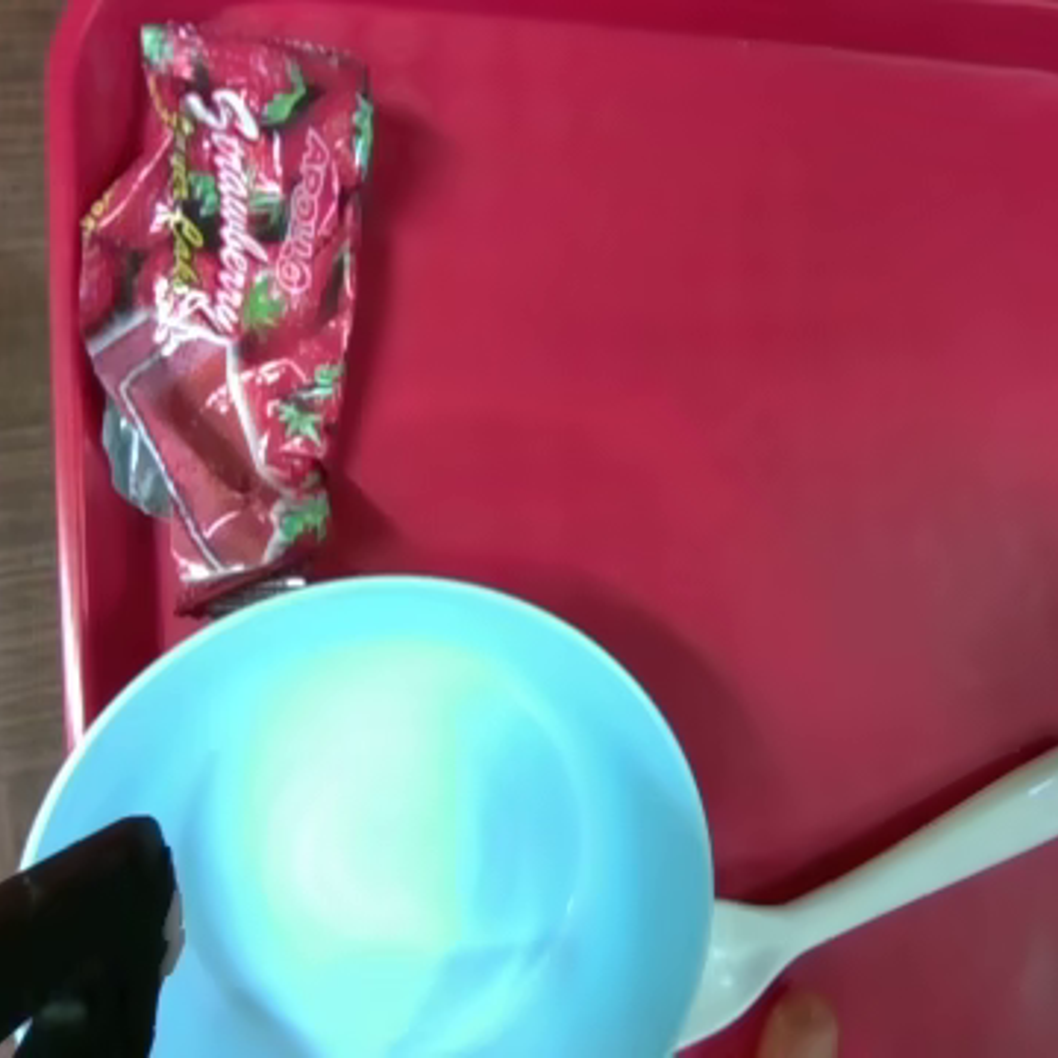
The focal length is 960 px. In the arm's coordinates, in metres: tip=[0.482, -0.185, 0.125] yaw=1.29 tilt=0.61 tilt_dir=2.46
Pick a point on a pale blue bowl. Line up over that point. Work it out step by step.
Pale blue bowl: at (392, 750)
Going straight down, the gripper lands at: (493, 731)
Gap right in the image: about -0.023 m
Gap up in the image: about -0.003 m
Image right, in the arm's axes = (cos(yaw), sin(yaw)) = (cos(1.29), sin(1.29)) = (0.277, 0.961)
Image up, in the arm's axes = (-sin(yaw), cos(yaw)) = (-0.961, 0.277)
Move = gap right * image right + gap up * image up = -0.023 * (0.277, 0.961) + (-0.003) * (-0.961, 0.277) = (-0.003, -0.023) m
Goal = tip + move = (0.482, -0.185) + (-0.003, -0.023) = (0.479, -0.208) m
Length of the move = sqrt((-0.003)^2 + (-0.023)^2) = 0.023 m
Lined up before the move (within 0.02 m)? 0.023 >= 0.02, so no
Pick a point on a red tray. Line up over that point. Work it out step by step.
Red tray: at (803, 401)
Going straight down, the gripper lands at: (493, 731)
Gap right in the image: about 0.078 m
Gap up in the image: about 0.083 m
Image right, in the arm's axes = (cos(yaw), sin(yaw)) = (cos(1.29), sin(1.29)) = (0.277, 0.961)
Image up, in the arm's axes = (-sin(yaw), cos(yaw)) = (-0.961, 0.277)
Move = gap right * image right + gap up * image up = 0.078 * (0.277, 0.961) + 0.083 * (-0.961, 0.277) = (-0.058, 0.098) m
Goal = tip + move = (0.482, -0.185) + (-0.058, 0.098) = (0.424, -0.087) m
Length of the move = sqrt((-0.058)^2 + 0.098^2) = 0.114 m
Lined up before the move (within 0.02 m)? 0.114 >= 0.02, so no
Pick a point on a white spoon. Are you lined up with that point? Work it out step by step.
White spoon: at (1044, 797)
Going straight down, the gripper lands at: (493, 731)
Gap right in the image: about 0.142 m
Gap up in the image: about -0.019 m
Image right, in the arm's axes = (cos(yaw), sin(yaw)) = (cos(1.29), sin(1.29)) = (0.277, 0.961)
Image up, in the arm's axes = (-sin(yaw), cos(yaw)) = (-0.961, 0.277)
Move = gap right * image right + gap up * image up = 0.142 * (0.277, 0.961) + (-0.019) * (-0.961, 0.277) = (0.058, 0.131) m
Goal = tip + move = (0.482, -0.185) + (0.058, 0.131) = (0.540, -0.054) m
Length of the move = sqrt(0.058^2 + 0.131^2) = 0.143 m
Lined up (within 0.02 m)? 0.143 >= 0.02, so no
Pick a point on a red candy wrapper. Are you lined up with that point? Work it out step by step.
Red candy wrapper: at (221, 221)
Going straight down, the gripper lands at: (493, 731)
Gap right in the image: about -0.061 m
Gap up in the image: about 0.107 m
Image right, in the arm's axes = (cos(yaw), sin(yaw)) = (cos(1.29), sin(1.29)) = (0.277, 0.961)
Image up, in the arm's axes = (-sin(yaw), cos(yaw)) = (-0.961, 0.277)
Move = gap right * image right + gap up * image up = -0.061 * (0.277, 0.961) + 0.107 * (-0.961, 0.277) = (-0.120, -0.029) m
Goal = tip + move = (0.482, -0.185) + (-0.120, -0.029) = (0.362, -0.214) m
Length of the move = sqrt((-0.120)^2 + (-0.029)^2) = 0.123 m
Lined up (within 0.02 m)? 0.123 >= 0.02, so no
